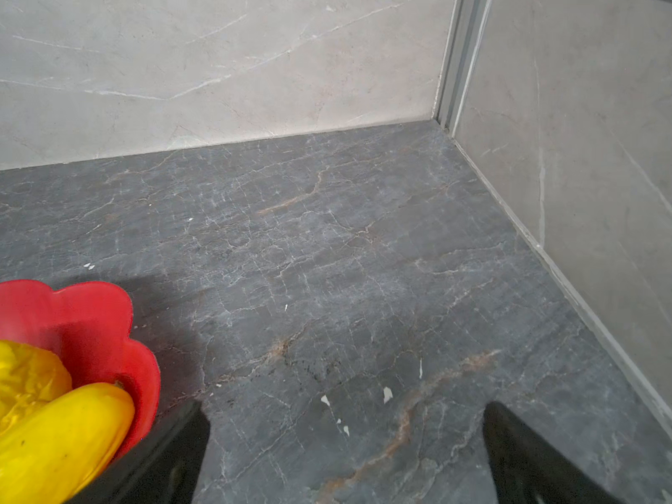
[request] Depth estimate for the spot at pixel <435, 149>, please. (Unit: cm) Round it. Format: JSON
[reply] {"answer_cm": 40}
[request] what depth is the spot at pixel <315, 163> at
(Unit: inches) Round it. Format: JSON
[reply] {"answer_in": 16}
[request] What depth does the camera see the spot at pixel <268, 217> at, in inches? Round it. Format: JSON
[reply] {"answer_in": 14}
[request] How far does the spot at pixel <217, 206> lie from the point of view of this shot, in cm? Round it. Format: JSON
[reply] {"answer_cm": 36}
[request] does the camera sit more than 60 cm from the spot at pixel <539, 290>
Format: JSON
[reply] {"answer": false}
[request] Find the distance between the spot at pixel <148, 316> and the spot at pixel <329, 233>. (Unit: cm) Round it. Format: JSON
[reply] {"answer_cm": 19}
